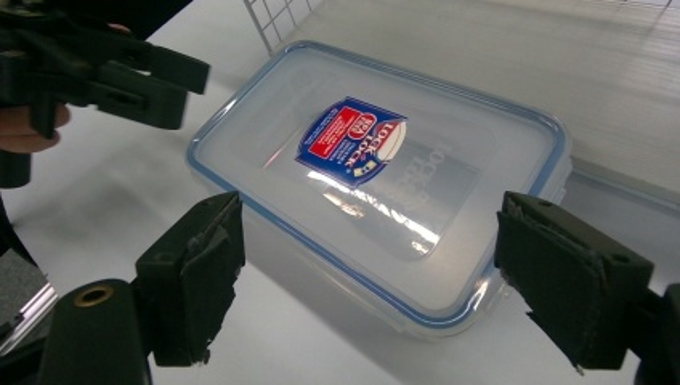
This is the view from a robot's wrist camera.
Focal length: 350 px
Operator: How far off is the spot at column 557, row 151 from whoever took this picture? Answer in m. Roughly is fine.
Robot: 0.16
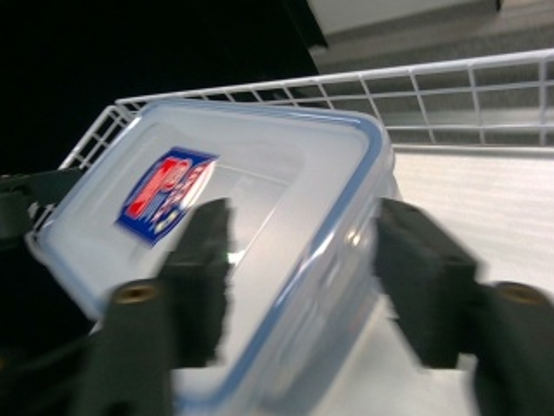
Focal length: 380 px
Operator: How far off is the spot at column 504, row 45 from whoever took this picture? Answer in m. Roughly is fine.
Robot: 1.40
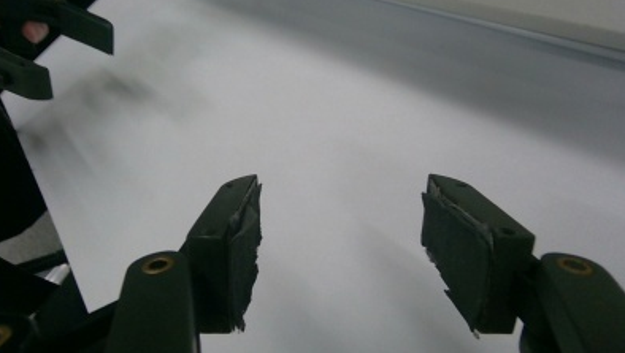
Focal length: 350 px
Operator: How far off is the spot at column 481, row 29 from whoever took this picture? Answer in m. Roughly is fine.
Robot: 0.19
